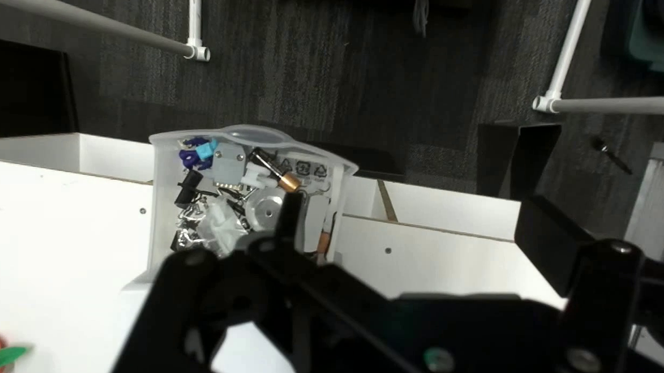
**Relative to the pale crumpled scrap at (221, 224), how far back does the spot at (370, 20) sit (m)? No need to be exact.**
0.82

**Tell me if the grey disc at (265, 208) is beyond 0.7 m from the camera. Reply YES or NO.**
NO.

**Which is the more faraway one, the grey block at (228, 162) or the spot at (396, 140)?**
spot at (396, 140)

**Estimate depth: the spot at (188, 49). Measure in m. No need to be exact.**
1.14

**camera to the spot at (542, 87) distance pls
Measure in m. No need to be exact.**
1.15

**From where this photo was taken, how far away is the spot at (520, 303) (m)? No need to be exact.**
0.09

